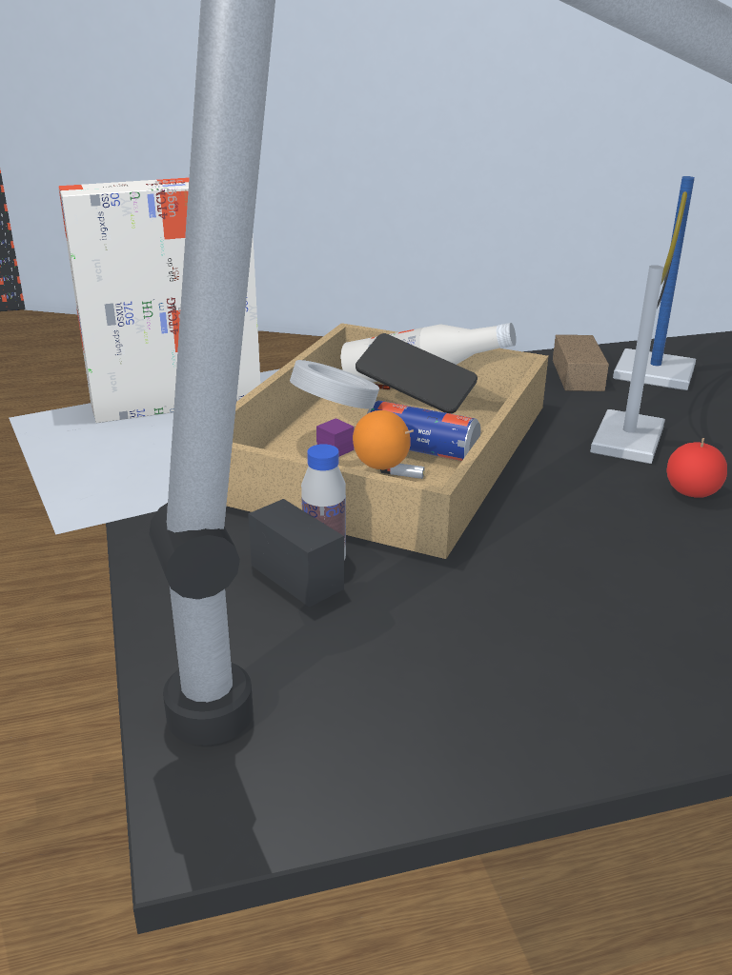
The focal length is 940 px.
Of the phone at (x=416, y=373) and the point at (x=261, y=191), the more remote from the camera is the point at (x=261, y=191).
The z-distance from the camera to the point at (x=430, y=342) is 121.8 cm.
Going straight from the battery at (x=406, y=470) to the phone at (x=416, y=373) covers 14.4 cm.
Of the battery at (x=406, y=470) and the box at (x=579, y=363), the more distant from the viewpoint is the box.
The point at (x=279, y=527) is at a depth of 89.0 cm.
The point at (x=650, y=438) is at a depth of 116.4 cm.
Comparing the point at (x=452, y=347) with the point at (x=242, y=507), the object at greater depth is the point at (x=452, y=347).
